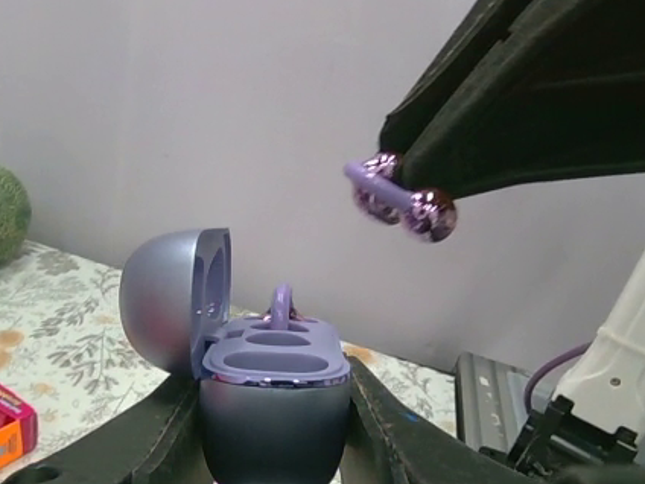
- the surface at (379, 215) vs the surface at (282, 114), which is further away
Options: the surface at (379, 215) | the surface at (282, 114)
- the surface at (282, 114)
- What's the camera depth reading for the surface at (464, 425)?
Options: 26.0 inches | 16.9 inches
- 26.0 inches
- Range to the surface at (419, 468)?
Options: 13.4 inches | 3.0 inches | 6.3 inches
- 3.0 inches
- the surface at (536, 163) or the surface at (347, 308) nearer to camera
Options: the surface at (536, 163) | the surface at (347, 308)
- the surface at (536, 163)
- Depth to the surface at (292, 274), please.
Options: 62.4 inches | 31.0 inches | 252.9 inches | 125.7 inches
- 31.0 inches
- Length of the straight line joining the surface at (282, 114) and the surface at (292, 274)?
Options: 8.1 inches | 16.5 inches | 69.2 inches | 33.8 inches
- 8.1 inches
